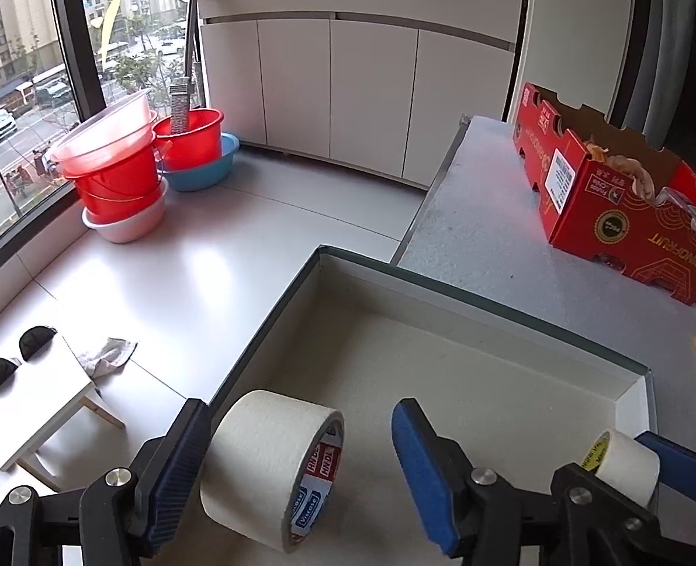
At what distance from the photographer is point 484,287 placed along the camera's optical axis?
22.7 centimetres

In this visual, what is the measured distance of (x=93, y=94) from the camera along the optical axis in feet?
2.967

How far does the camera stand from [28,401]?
438mm

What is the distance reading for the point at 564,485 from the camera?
7.1cm

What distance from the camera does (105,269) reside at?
94.7cm

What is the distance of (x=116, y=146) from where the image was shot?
2.677 ft

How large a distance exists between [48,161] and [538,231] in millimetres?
1421

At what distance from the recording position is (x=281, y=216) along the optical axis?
1.151m

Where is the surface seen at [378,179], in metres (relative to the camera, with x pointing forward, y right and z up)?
(1.343, 0.123, 0.397)

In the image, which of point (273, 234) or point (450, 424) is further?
point (273, 234)

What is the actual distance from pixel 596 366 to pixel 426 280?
0.112 meters

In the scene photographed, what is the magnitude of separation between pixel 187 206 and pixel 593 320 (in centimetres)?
126.3

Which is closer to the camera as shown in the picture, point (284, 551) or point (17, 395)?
point (284, 551)

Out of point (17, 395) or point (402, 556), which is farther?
point (17, 395)

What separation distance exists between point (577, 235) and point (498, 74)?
2.766 ft

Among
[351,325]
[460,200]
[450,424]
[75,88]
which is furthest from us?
[75,88]

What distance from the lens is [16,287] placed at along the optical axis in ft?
2.751

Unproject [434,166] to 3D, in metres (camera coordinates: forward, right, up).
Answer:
(1.148, 0.298, 0.394)

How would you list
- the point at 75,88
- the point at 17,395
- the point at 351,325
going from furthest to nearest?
the point at 75,88 > the point at 17,395 > the point at 351,325

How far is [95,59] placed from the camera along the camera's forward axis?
2.856 feet

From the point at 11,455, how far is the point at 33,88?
115.2 centimetres

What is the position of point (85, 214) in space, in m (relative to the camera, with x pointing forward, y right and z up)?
(0.955, -0.865, 0.255)

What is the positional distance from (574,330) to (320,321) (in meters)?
0.172
